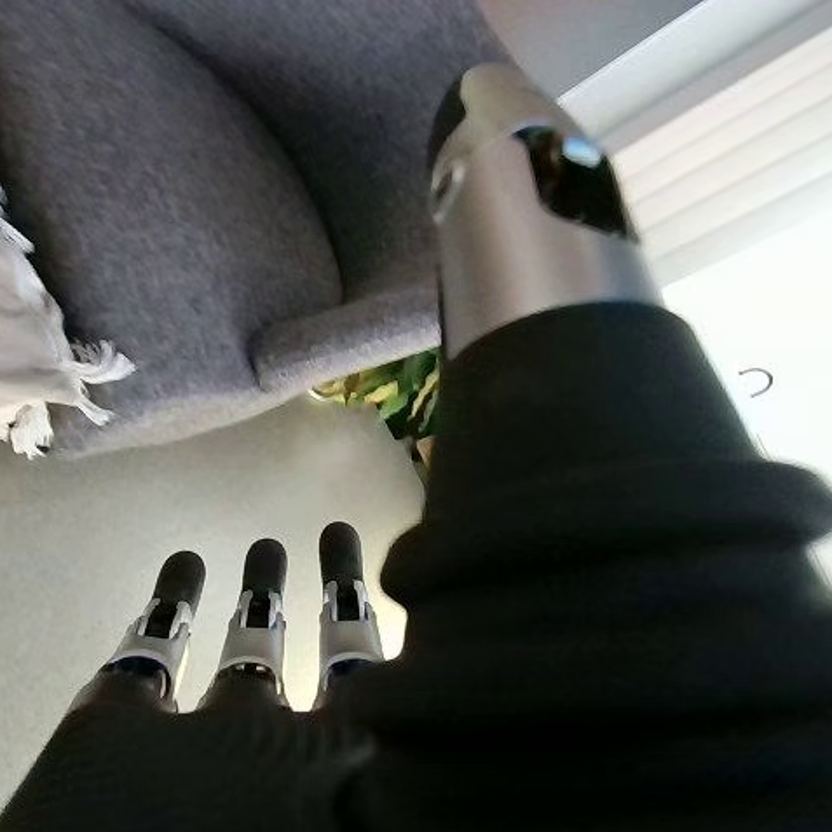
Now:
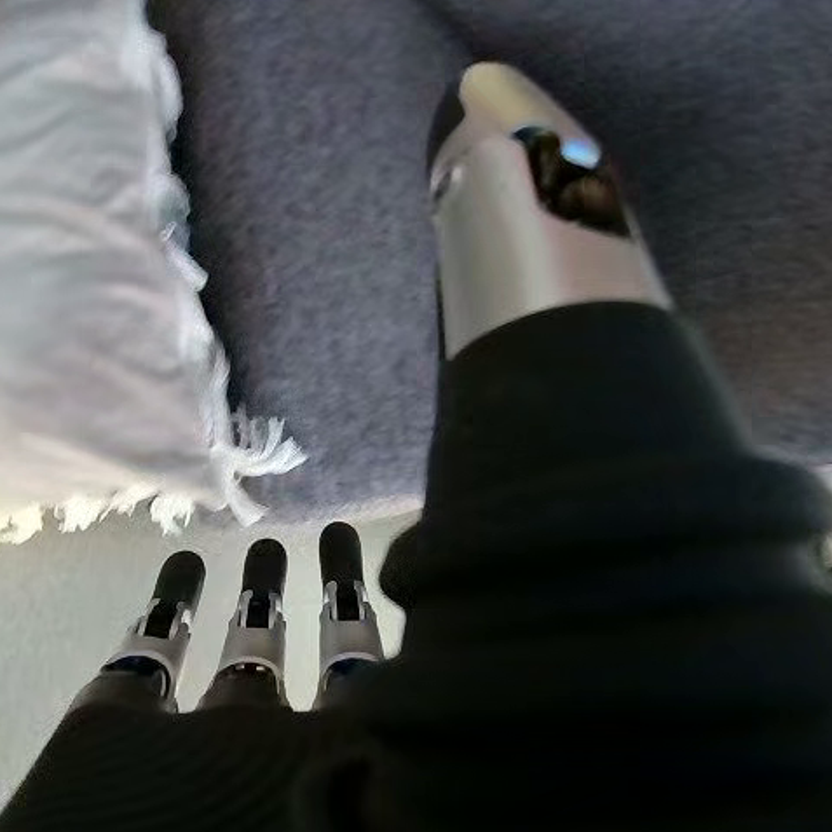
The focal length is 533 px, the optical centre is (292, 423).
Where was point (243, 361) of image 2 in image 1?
[72, 304]
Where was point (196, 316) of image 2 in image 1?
[28, 272]
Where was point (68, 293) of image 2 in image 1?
out of view
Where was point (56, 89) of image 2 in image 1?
out of view
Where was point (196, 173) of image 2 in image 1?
[6, 167]
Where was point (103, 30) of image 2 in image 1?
out of view
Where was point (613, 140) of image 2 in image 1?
[331, 140]
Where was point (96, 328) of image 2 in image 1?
out of view
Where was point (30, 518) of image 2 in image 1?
out of view
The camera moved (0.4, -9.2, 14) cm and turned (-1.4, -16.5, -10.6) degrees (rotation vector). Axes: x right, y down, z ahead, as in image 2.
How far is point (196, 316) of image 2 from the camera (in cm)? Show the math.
Match in image 1: (28, 272)
Lens distortion: small
Without the rotation = (28, 272) rotated by (1.4, 16.5, 10.6) degrees = (227, 242)
Shift in y = 242 − 316 = -74 px
Pixels from centre = 242 − 423 = -181 px
Depth = (focal length × move down − pixels from centre × move ahead) ÷ shift = (533 × (-9.2) − (-181) × 14) ÷ (-74) = (-4903.6 − (-2534)) ÷ (-74) = -2369.6 ÷ (-74) = 32.0 cm
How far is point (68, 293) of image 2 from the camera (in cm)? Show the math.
Match in image 1: out of view, so can't triangulate
Estimated depth ≈ 29.6 cm
